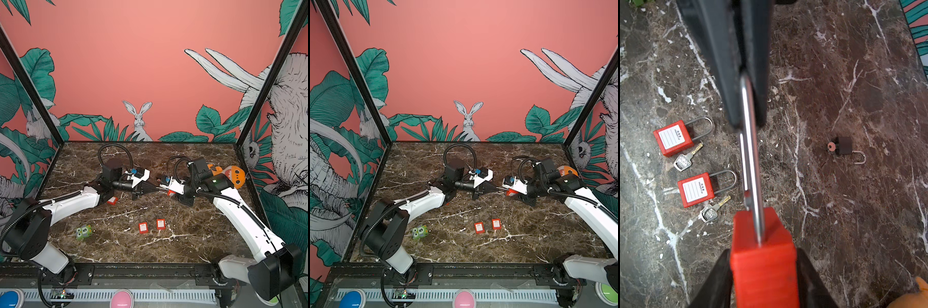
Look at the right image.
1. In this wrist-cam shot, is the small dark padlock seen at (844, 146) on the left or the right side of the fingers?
right
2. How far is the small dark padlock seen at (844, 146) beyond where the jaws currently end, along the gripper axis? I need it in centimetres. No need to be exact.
24
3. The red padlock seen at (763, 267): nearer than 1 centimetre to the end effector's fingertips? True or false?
false
